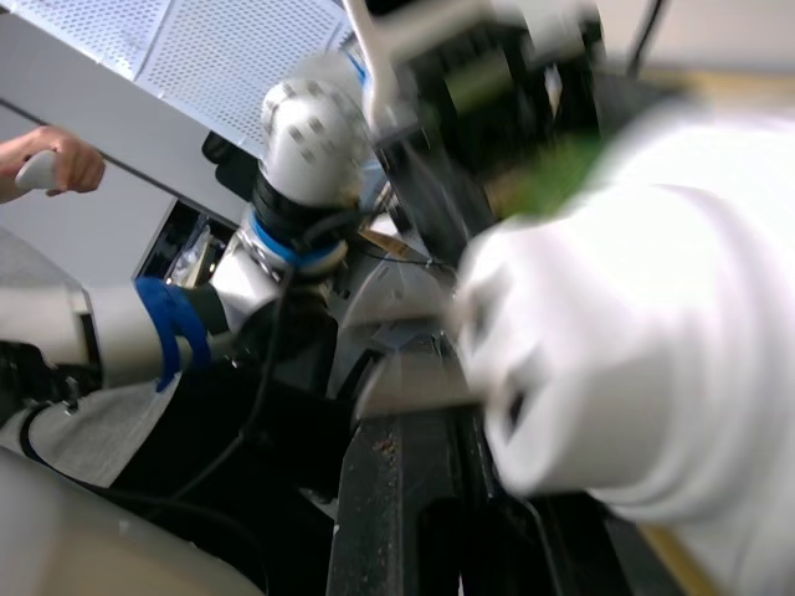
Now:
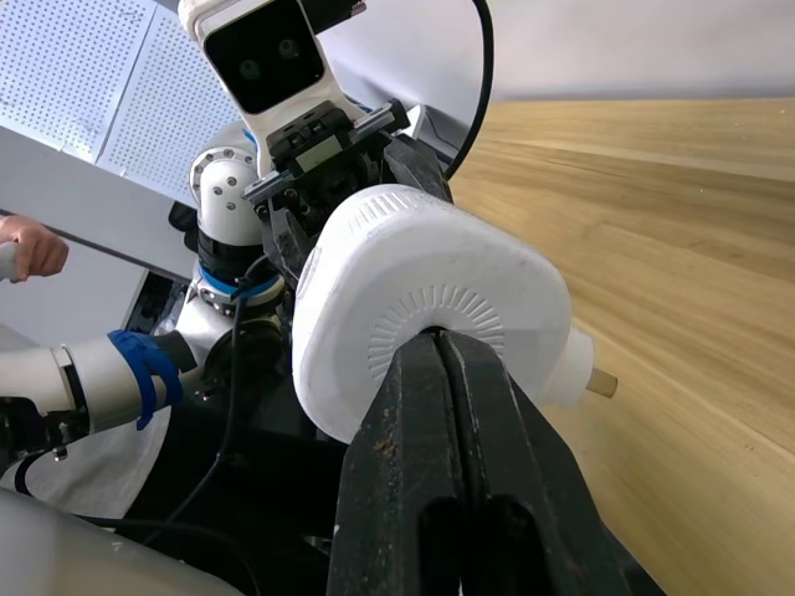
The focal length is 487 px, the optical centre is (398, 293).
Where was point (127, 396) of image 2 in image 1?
[147, 355]
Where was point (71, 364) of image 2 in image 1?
[88, 312]
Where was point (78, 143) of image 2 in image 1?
[119, 57]
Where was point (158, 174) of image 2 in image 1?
[197, 101]
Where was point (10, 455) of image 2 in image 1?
[16, 401]
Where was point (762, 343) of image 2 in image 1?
out of view
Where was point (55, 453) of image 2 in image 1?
[65, 406]
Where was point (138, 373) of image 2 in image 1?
[162, 331]
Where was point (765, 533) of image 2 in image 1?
out of view
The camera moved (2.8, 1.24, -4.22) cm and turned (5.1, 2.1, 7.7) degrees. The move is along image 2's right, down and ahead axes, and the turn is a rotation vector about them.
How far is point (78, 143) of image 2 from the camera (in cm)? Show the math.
Match in image 1: (119, 57)
Lens distortion: small
With the camera's turn undone = (119, 57) rotated by (-5.1, -2.1, -7.7) degrees = (79, 143)
Parallax in x = 79 - 78 = 1 px, too small to triangulate
Depth by eye ≈ 120.9 cm
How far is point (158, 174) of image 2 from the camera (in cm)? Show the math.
Match in image 1: (197, 101)
Lens distortion: small
With the camera's turn undone = (197, 101) rotated by (-5.1, -2.1, -7.7) degrees = (161, 176)
Parallax in x = 161 - 158 = 3 px, too small to triangulate
Depth by eye ≈ 129.6 cm
